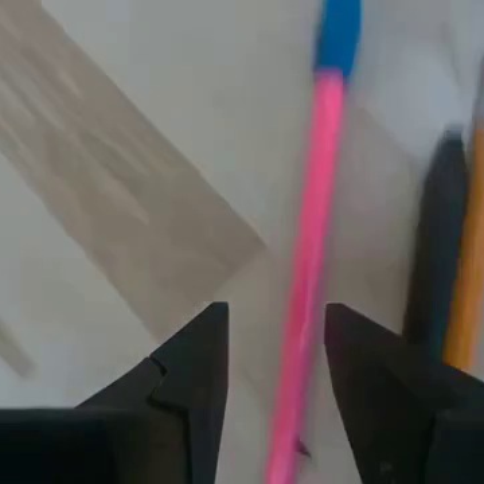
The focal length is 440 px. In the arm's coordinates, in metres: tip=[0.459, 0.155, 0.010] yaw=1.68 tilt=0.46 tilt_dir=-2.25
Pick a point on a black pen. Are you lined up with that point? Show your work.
Black pen: pixel (437, 242)
Spot straight below the gripper: (289, 309)
Offset right in the picture ~ 0.037 m
Offset up in the picture ~ 0.019 m
Picture right, in the arm's axes = (cos(yaw), sin(yaw)) = (cos(1.68), sin(1.68)) = (-0.109, 0.994)
Picture up, in the arm's axes = (-sin(yaw), cos(yaw)) = (-0.994, -0.109)
Move = offset right * picture right + offset up * picture up = 0.037 * (-0.109, 0.994) + 0.019 * (-0.994, -0.109) = (-0.023, 0.035) m
Goal = tip + move = (0.459, 0.155) + (-0.023, 0.035) = (0.436, 0.190) m
Distance to move = sqrt((-0.023)**2 + 0.035**2) = 0.042 m
Lined up (within 0.02 m)? 0.042 >= 0.02, so no
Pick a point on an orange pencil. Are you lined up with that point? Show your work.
Orange pencil: pixel (477, 230)
Spot straight below the gripper: (289, 309)
Offset right in the picture ~ 0.047 m
Offset up in the picture ~ 0.023 m
Picture right, in the arm's axes = (cos(yaw), sin(yaw)) = (cos(1.68), sin(1.68)) = (-0.109, 0.994)
Picture up, in the arm's axes = (-sin(yaw), cos(yaw)) = (-0.994, -0.109)
Move = offset right * picture right + offset up * picture up = 0.047 * (-0.109, 0.994) + 0.023 * (-0.994, -0.109) = (-0.028, 0.044) m
Goal = tip + move = (0.459, 0.155) + (-0.028, 0.044) = (0.431, 0.199) m
Distance to move = sqrt((-0.028)**2 + 0.044**2) = 0.052 m
Lined up (within 0.02 m)? 0.052 >= 0.02, so no
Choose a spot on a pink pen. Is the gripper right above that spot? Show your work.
Pink pen: pixel (305, 256)
Spot straight below the gripper: (289, 309)
Offset right in the picture ~ 0.005 m
Offset up in the picture ~ 0.016 m
Picture right, in the arm's axes = (cos(yaw), sin(yaw)) = (cos(1.68), sin(1.68)) = (-0.109, 0.994)
Picture up, in the arm's axes = (-sin(yaw), cos(yaw)) = (-0.994, -0.109)
Move = offset right * picture right + offset up * picture up = 0.005 * (-0.109, 0.994) + 0.016 * (-0.994, -0.109) = (-0.016, 0.003) m
Goal = tip + move = (0.459, 0.155) + (-0.016, 0.003) = (0.443, 0.158) m
Distance to move = sqrt((-0.016)**2 + 0.003**2) = 0.016 m
Lined up (within 0.02 m)? 0.016 < 0.02, so yes
